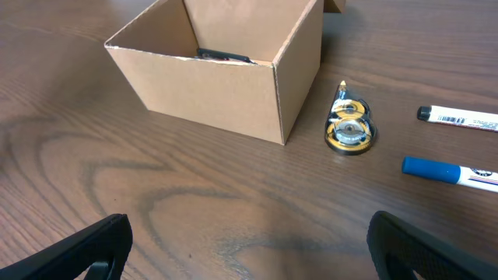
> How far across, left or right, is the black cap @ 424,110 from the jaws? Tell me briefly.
Something like 17.1 centimeters right.
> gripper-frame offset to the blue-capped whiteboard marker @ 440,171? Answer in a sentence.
Move the gripper 15.6 centimeters right, 3.7 centimeters down and 10.3 centimeters forward.
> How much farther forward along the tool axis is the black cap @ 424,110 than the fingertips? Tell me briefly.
16.1 centimeters forward.
